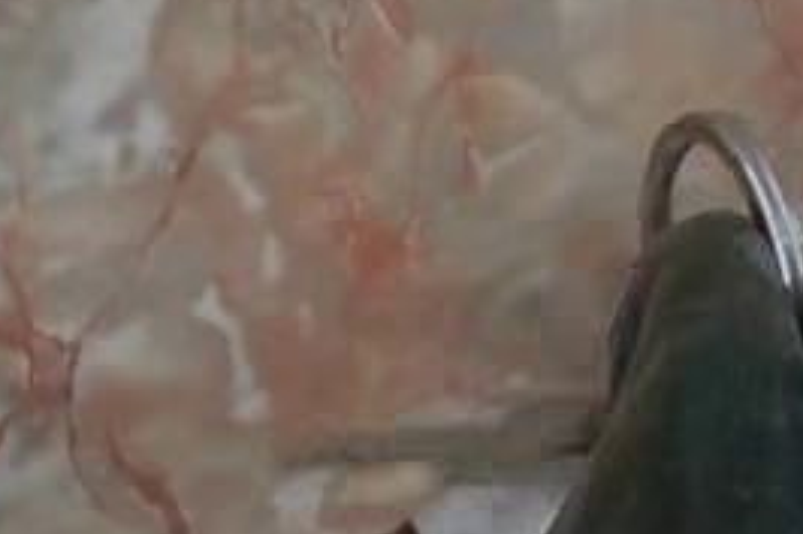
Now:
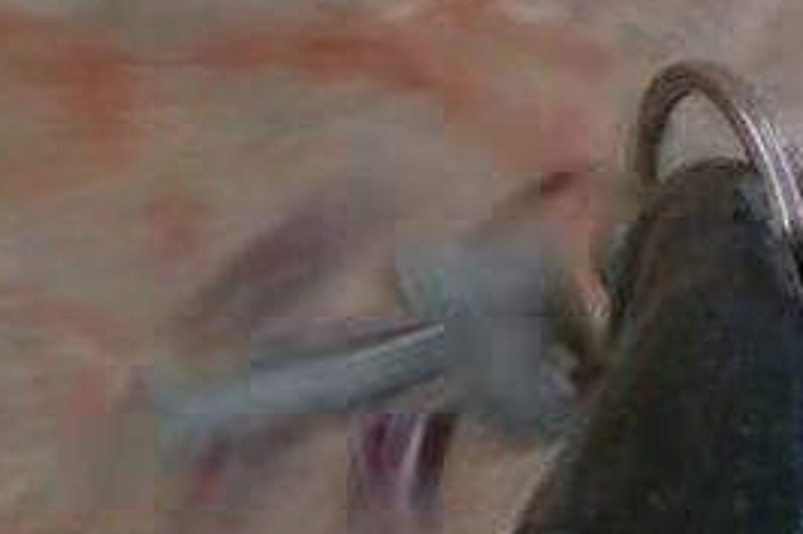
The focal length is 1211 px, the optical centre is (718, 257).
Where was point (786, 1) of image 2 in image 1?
out of view
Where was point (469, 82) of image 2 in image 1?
out of view
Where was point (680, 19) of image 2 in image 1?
out of view
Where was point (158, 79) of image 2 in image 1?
out of view
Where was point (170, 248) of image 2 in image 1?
out of view
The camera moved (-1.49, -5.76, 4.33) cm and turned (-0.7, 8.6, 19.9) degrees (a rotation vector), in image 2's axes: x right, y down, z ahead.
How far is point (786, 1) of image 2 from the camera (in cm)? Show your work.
In image 1: out of view, so can't triangulate
Depth ≈ 64.2 cm
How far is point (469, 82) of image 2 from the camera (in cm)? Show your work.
In image 1: out of view, so can't triangulate
Depth ≈ 44.5 cm
